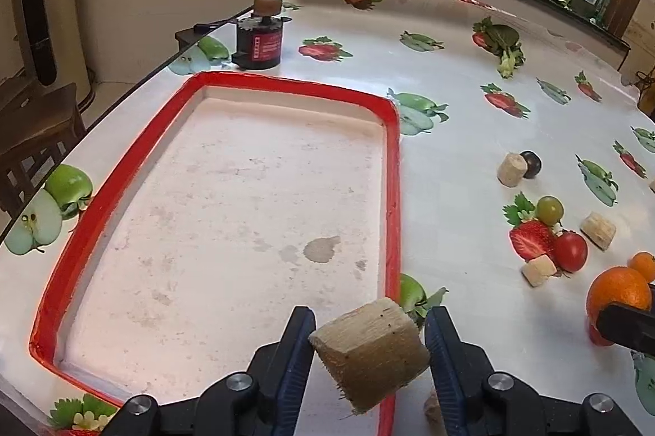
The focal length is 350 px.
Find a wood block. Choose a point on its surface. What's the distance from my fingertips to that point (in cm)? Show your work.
Where the fingertips would meet: at (368, 317), depth ~ 13.1 cm
Wood block: at (372, 349), depth ~ 10.2 cm
Ahead = object depth - fingertip depth = 10.2 - 13.1 = -2.9 cm
Right of the fingertips ~ 0.1 cm
Down from the fingertips ~ 0.3 cm
Straight-line distance = sqrt(ahead**2 + right**2 + down**2) = sqrt((-2.9)**2 + 0.1**2 + 0.3**2) = 2.9 cm
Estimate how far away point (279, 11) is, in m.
0.34
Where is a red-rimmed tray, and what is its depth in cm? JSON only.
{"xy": [87, 230], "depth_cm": 17.3}
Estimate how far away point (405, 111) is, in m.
0.37
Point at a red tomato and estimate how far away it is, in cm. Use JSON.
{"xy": [572, 250], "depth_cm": 25.7}
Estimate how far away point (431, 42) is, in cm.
54.9
